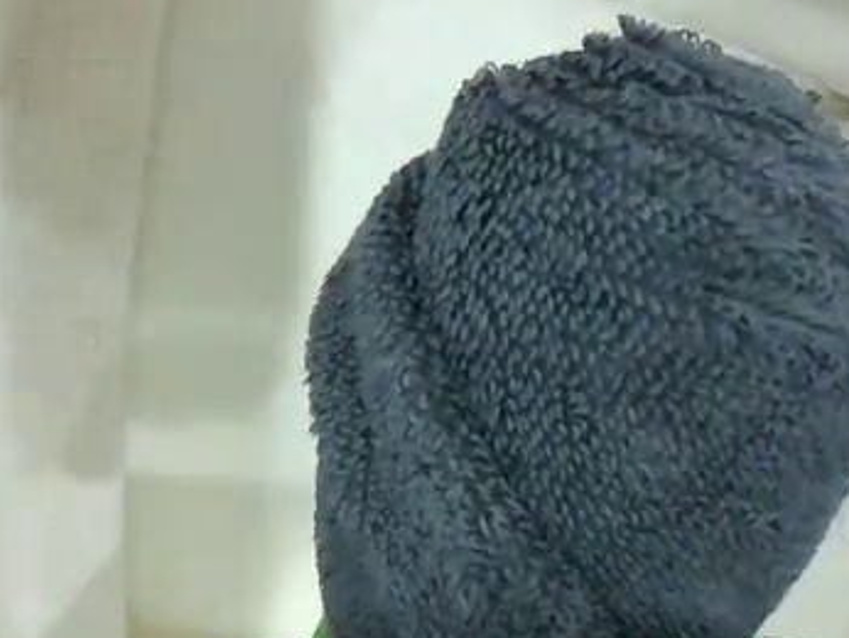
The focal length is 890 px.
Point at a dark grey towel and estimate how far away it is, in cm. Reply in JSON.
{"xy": [609, 342], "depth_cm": 8.8}
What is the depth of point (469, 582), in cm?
9.4
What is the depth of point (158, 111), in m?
0.20
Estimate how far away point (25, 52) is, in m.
0.12
